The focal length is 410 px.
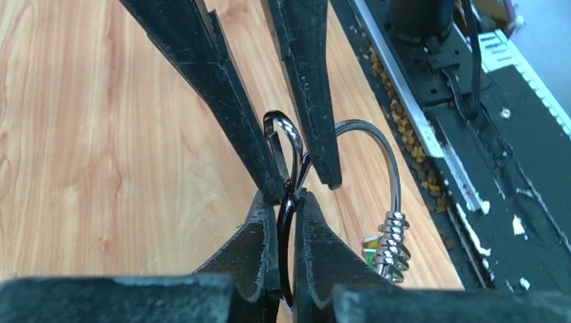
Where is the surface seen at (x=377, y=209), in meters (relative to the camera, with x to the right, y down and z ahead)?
(0.074, 0.039, 0.335)

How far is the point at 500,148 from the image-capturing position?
0.348 m

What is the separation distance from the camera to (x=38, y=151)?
15.94 inches

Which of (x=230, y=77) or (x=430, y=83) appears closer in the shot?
(x=230, y=77)

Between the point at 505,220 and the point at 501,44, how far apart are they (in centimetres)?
19.6

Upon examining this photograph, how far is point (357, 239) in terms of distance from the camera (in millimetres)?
324

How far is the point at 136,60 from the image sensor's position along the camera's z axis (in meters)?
0.457

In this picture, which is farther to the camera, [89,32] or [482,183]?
[89,32]

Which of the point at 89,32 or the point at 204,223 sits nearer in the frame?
the point at 204,223

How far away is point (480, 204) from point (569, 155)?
0.296 feet

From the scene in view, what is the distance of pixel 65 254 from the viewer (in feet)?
1.131

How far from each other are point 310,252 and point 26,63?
1.664 ft

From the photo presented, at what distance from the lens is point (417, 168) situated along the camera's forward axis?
1.209 feet

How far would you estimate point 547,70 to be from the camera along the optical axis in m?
0.388

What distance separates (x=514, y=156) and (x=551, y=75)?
0.106 metres

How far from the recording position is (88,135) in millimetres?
408

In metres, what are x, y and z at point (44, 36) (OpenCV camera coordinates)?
(-0.291, -0.151, 0.496)

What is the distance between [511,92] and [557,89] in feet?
0.142

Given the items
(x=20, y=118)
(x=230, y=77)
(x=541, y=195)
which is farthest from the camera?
(x=20, y=118)

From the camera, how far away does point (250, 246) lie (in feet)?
0.306

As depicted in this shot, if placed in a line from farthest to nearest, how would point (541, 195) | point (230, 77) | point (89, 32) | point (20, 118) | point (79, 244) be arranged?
point (89, 32), point (20, 118), point (79, 244), point (541, 195), point (230, 77)

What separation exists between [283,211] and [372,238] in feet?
0.711

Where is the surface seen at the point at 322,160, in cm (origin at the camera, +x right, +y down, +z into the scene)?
(1.0, 0.0, 11.6)
